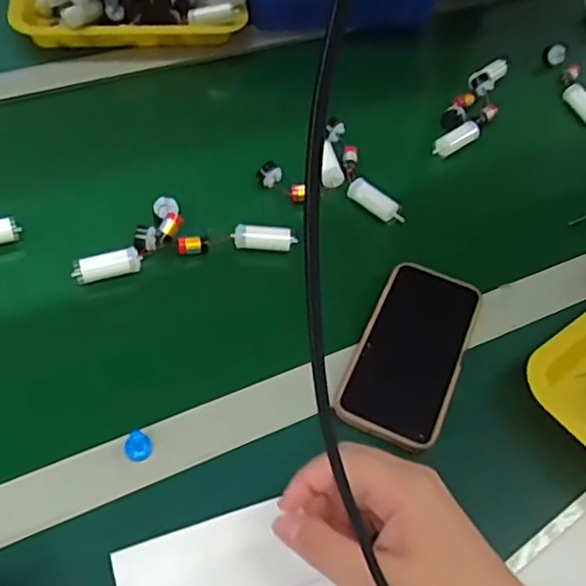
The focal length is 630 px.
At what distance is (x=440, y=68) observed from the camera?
0.897m

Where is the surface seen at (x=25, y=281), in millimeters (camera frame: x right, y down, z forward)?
(-237, -10, 544)

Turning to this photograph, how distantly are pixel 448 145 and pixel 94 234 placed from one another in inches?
14.18

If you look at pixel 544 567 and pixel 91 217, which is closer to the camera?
pixel 544 567

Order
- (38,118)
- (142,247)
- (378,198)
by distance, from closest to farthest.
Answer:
(142,247)
(378,198)
(38,118)

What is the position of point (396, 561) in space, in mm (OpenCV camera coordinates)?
(53, 138, 321)

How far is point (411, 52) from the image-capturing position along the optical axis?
3.039 feet

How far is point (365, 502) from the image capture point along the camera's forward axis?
0.335 m

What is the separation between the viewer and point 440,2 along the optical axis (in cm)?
89.4

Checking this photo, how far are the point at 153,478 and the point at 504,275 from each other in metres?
0.519

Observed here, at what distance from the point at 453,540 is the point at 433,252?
58.5 centimetres

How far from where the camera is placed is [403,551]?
32.1cm

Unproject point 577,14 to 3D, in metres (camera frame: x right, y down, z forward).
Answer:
(0.387, -0.379, 0.897)

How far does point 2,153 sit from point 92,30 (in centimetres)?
20.9

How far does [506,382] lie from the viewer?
480 millimetres

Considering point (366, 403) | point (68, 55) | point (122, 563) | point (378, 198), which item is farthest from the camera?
point (68, 55)

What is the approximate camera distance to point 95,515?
42.4 centimetres

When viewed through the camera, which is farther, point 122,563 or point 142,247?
point 142,247

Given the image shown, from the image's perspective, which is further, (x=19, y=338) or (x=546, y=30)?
(x=546, y=30)

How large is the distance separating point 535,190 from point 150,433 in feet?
1.687

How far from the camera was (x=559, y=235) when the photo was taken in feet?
2.274

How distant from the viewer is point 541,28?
86.4 cm

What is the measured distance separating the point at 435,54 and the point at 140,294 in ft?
1.931
